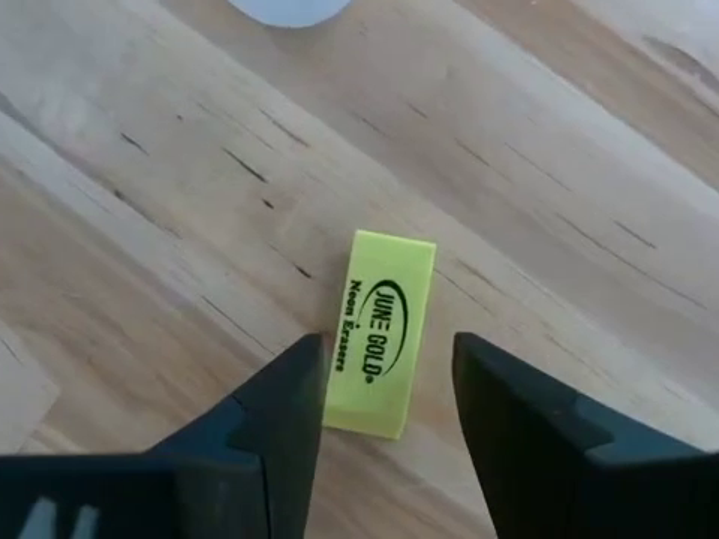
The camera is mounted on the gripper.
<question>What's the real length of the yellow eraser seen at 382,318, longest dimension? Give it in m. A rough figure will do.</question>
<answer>Roughly 0.05 m.</answer>
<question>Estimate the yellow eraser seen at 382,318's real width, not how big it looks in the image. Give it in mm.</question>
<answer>About 19 mm, judging by the image.</answer>
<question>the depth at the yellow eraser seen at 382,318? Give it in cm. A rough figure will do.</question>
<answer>Depth: 11 cm.</answer>
